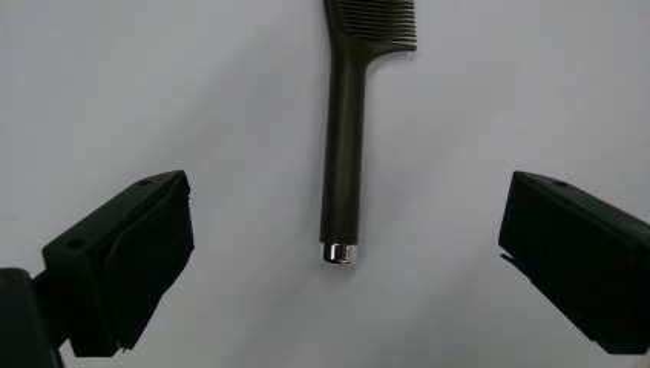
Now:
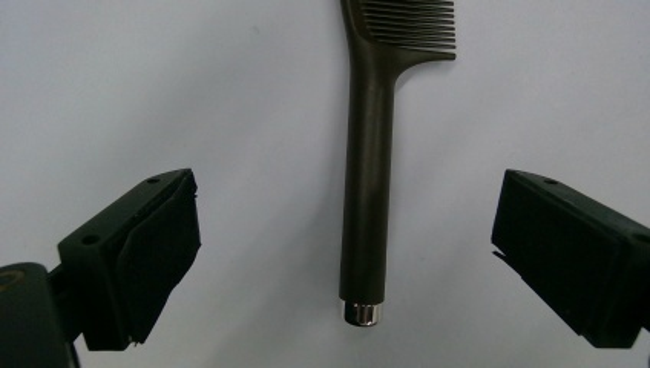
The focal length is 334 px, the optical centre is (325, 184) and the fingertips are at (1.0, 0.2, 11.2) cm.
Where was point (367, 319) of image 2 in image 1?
[344, 257]
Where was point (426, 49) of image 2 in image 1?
[392, 42]
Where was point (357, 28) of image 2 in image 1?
[336, 25]
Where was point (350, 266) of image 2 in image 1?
[329, 212]
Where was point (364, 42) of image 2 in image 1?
[341, 36]
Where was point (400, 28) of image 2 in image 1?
[370, 25]
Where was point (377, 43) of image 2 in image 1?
[352, 37]
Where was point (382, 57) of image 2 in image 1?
[355, 47]
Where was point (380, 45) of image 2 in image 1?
[354, 38]
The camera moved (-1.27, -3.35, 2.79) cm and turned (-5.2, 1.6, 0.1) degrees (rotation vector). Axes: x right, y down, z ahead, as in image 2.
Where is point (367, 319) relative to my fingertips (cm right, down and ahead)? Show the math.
In image 1: (344, 257)
Lens distortion: small
Corrected for the turn = (344, 257) rotated by (5.2, -1.6, -0.1) degrees = (335, 226)
Parallax in y = 226 − 319 = -93 px
Pixels from centre = 226 − 184 = 42 px
Depth = (focal length × move down − pixels from centre × move ahead) ÷ parallax = (334 × (-3.35) − 42 × 2.79) ÷ (-93) = (-1118.9 − 117.18) ÷ (-93) = -1236.08 ÷ (-93) = 13.3 cm
Right of the camera = (x − centre x) × depth ÷ focal length = (367 − 325) × 13.3 ÷ 334 = 1.7 cm
Down from the camera = (y − centre y) × depth ÷ focal length = (319 − 184) × 13.3 ÷ 334 = 5.4 cm
Offset = (right, down, depth) − fingertips = (1.7, 5.4, 13.3) − (1.0, 0.2, 11.2) = (0.7, 5.2, 2.1) cm
Between the fingers? no
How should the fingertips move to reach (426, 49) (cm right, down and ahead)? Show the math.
In image 1: (392, 42)
Lens distortion: small
Corrected for the turn = (392, 42) rotated by (5.2, -1.6, -0.1) degrees = (385, 5)
Parallax in y = 5 − 49 = -44 px
Pixels from centre = 5 − 184 = -179 px
Depth = (focal length × move down − pixels from centre × move ahead) ÷ parallax = (334 × (-3.35) − (-179) × 2.79) ÷ (-44) = (-1118.9 − (-499.41)) ÷ (-44) = -619.49 ÷ (-44) = 14.1 cm
Right of the camera = (x − centre x) × depth ÷ focal length = (426 − 325) × 14.1 ÷ 334 = 4.3 cm
Down from the camera = (y − centre y) × depth ÷ focal length = (49 − 184) × 14.1 ÷ 334 = -5.7 cm
Offset = (right, down, depth) − fingertips = (4.3, -5.7, 14.1) − (1.0, 0.2, 11.2) = (3.3, -5.9, 2.9) cm
Between the fingers? no
